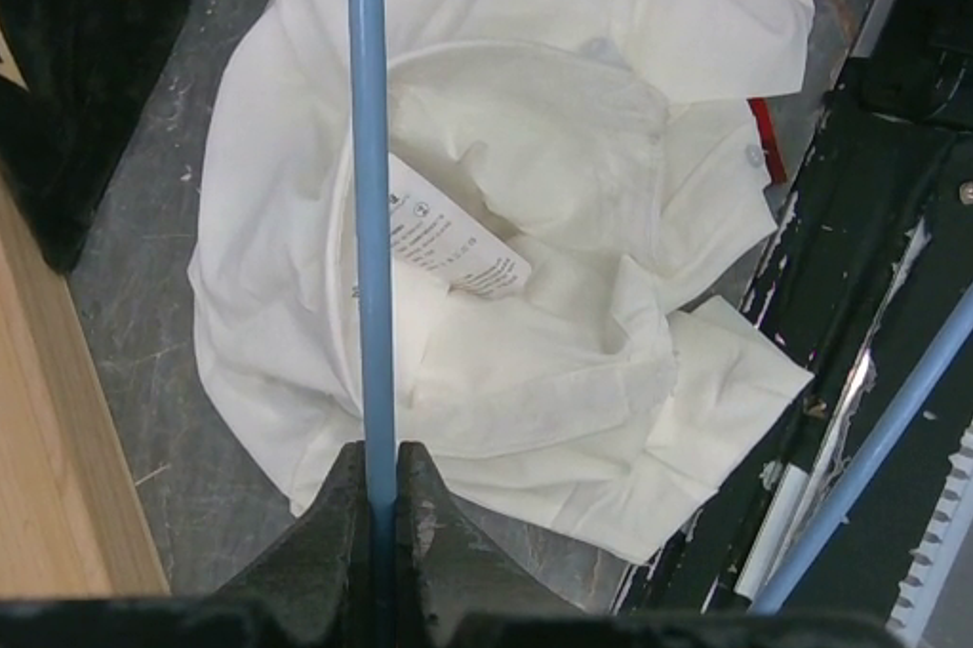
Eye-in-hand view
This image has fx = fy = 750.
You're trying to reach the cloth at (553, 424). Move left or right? Right, no doubt.
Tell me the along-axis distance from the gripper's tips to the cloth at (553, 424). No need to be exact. The cloth at (553, 424) is 105mm ahead.
